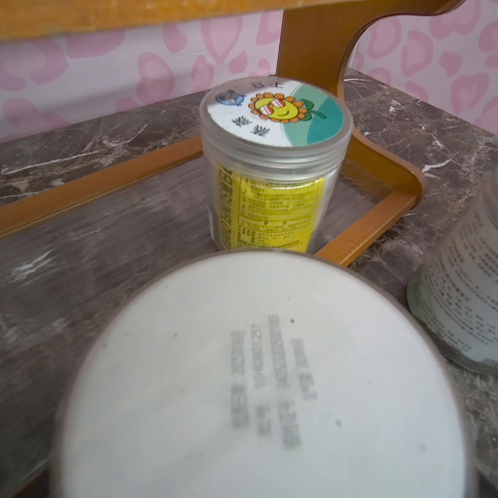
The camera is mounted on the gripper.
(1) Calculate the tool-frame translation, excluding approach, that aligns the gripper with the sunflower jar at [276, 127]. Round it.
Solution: right 0 inches, up 3 inches
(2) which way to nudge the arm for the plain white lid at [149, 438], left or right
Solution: left
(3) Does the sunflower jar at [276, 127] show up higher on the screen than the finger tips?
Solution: yes
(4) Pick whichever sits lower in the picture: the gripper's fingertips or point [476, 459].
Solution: point [476, 459]
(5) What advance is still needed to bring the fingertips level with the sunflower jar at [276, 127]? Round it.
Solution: about 3 inches
